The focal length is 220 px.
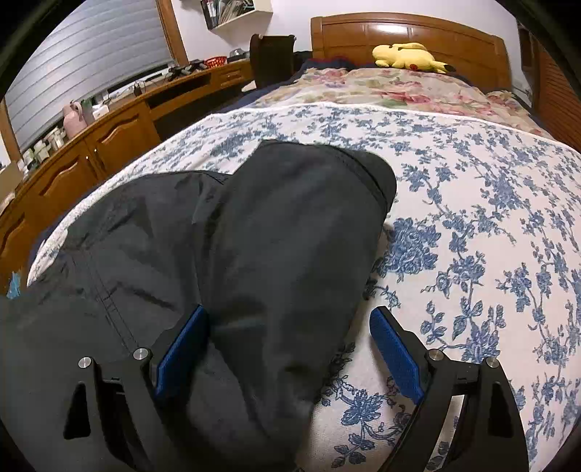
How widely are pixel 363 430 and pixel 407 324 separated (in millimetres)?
63

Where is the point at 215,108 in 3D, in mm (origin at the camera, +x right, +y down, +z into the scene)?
(-489, -900, 1219)

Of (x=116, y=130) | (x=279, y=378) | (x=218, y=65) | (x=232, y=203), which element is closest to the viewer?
(x=279, y=378)

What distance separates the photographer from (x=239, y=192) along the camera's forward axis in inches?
4.45

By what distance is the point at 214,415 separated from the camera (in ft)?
0.26

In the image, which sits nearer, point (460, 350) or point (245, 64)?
point (460, 350)

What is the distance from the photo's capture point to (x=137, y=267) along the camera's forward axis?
12.9 cm

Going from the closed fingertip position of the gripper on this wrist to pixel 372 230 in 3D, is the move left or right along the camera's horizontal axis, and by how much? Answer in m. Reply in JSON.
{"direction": "right", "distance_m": 0.042}

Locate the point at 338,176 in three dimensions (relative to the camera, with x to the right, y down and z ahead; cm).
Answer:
(2.5, -3.6, 11.0)

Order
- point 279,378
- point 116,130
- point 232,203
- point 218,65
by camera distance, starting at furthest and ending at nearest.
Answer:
1. point 218,65
2. point 116,130
3. point 232,203
4. point 279,378

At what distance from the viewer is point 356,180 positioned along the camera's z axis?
112 mm

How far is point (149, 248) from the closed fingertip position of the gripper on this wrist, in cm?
10.4

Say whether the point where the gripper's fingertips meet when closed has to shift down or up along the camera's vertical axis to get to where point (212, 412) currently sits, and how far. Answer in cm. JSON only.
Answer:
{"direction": "down", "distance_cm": 4.3}

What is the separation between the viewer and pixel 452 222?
0.15m

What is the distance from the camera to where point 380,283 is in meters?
0.13

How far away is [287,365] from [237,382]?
3.2cm

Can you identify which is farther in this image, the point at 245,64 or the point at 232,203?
the point at 245,64

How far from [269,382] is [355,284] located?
2.32 inches

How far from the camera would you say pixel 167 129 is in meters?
1.01

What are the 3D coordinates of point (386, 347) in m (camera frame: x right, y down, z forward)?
(0.043, 0.045, 0.085)

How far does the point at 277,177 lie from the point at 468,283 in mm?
141

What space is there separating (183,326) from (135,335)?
51 mm

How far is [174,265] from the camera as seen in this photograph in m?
0.13

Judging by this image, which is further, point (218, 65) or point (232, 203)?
point (218, 65)

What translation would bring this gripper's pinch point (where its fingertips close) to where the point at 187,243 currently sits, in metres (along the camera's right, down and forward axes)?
(-0.066, -0.038, 0.003)

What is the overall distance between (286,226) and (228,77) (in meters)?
1.59

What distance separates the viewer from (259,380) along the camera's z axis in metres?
0.09
